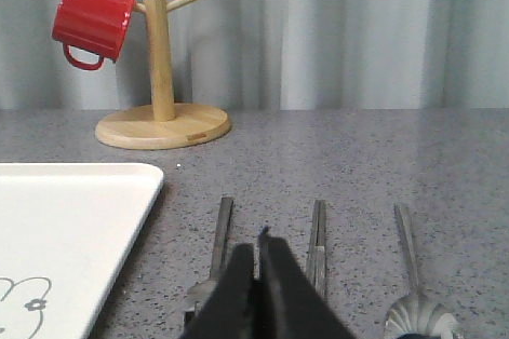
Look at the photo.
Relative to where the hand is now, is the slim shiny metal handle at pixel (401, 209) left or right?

right

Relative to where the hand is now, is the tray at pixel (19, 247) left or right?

left

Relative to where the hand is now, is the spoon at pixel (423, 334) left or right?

right

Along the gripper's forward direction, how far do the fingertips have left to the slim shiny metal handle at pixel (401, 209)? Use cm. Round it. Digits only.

26

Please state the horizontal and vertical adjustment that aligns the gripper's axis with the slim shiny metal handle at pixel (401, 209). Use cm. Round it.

right: 11, then down: 12

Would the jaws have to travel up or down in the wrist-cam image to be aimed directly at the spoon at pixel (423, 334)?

down

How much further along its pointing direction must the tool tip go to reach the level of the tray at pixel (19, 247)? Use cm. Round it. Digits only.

21

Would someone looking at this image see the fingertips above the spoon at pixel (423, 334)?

yes

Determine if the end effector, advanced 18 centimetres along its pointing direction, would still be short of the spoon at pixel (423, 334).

no

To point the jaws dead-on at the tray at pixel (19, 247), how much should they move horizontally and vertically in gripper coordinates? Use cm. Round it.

left: 16, then down: 12

